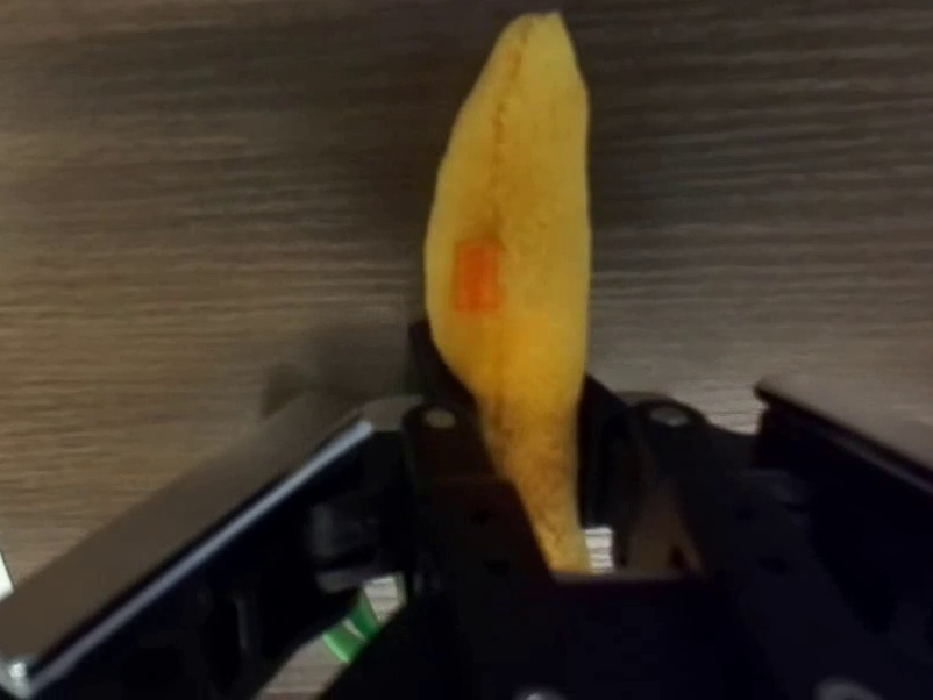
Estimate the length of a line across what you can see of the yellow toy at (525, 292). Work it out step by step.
True span ≈ 2.7 cm
Endpoints: (426, 292), (589, 292)
Span in the image = 589 - 426 = 163 px
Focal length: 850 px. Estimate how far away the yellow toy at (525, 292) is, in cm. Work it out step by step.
Depth = focal length · true span / span in the image = 850 · 2.7 / 163 = 14.1 cm
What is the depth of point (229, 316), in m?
0.173
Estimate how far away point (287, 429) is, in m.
0.129
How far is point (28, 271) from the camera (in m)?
0.172
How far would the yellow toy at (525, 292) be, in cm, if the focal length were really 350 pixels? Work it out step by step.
Depth = focal length · true span / span in the image = 350 · 2.7 / 163 = 5.8 cm
